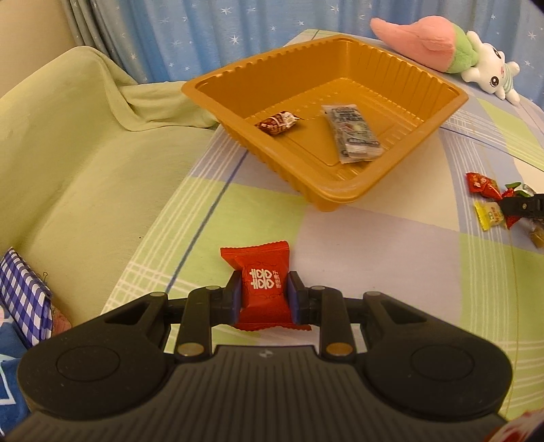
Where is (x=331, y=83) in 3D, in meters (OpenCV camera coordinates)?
(0.097, -0.197, 0.331)

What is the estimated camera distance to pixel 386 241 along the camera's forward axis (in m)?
0.19

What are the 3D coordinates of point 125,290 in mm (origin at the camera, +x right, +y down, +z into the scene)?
(-112, 60, 176)

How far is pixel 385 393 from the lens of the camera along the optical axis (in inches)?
1.65

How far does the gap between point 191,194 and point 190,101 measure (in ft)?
2.29

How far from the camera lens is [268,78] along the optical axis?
10.89 inches

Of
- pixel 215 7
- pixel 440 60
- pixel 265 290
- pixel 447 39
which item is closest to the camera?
pixel 265 290

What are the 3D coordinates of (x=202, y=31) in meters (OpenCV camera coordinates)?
(-0.231, -0.673, 0.725)

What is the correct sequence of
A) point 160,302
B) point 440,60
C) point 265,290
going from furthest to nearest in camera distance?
point 440,60, point 265,290, point 160,302

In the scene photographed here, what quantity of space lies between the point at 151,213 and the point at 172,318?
2.096 ft

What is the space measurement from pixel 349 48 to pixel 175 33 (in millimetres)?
777

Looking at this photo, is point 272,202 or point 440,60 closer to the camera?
point 272,202

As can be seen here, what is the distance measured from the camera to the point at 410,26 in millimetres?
361

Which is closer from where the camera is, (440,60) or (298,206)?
(298,206)

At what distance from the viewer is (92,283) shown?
0.54 meters

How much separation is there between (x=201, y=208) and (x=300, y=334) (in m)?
0.13

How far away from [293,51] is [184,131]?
0.69m

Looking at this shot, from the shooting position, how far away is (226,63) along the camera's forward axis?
2.592 ft

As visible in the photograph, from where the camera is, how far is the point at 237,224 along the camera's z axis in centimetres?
20.6

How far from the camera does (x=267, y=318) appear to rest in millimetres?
132

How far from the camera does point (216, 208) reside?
21.7cm

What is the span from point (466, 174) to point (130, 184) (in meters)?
0.84

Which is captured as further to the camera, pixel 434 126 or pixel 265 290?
pixel 434 126
